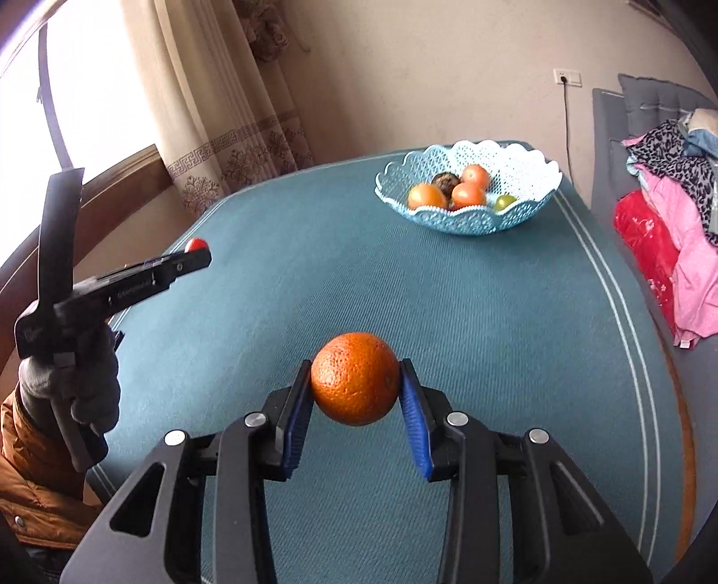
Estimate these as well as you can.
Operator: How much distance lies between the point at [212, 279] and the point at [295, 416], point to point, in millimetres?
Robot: 348 mm
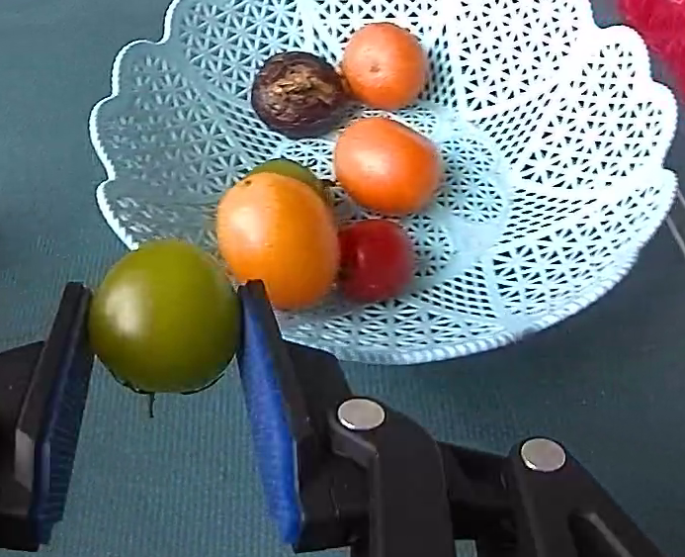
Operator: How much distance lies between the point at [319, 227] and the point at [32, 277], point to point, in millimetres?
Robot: 129 mm
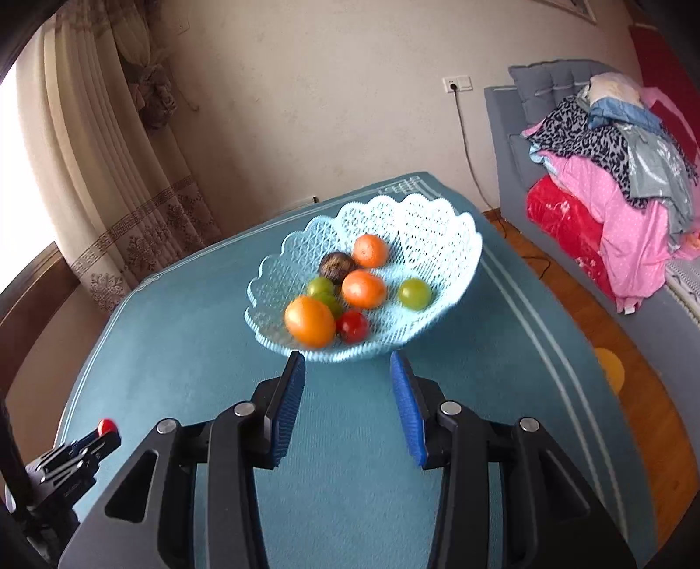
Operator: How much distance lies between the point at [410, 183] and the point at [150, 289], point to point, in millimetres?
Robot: 618 mm
